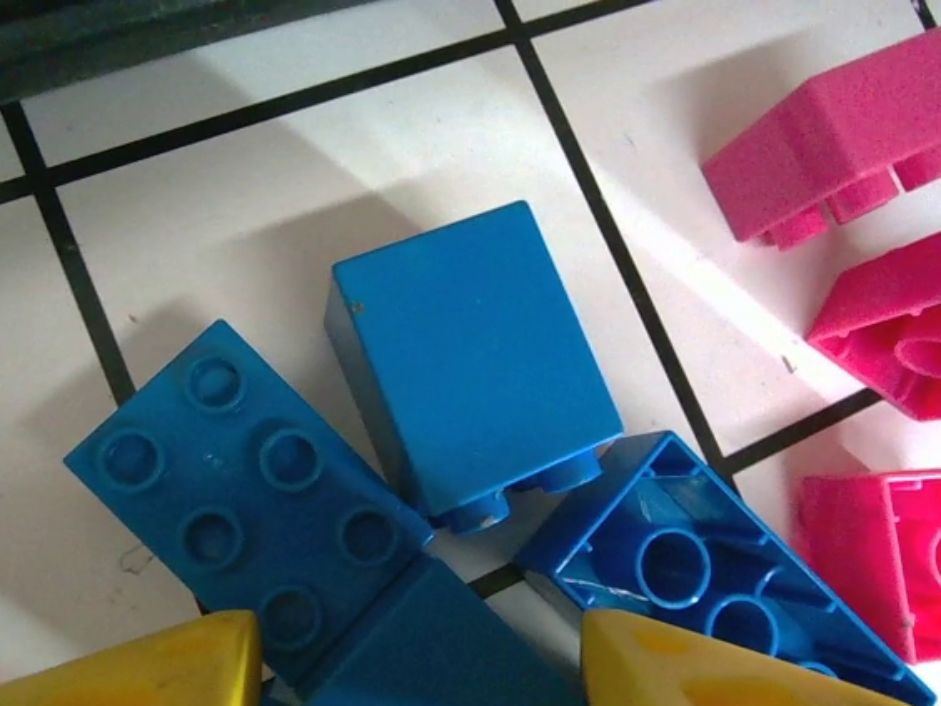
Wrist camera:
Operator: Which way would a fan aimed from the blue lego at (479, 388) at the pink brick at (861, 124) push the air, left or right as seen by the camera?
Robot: right
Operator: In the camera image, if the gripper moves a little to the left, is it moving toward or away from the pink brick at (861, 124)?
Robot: away from
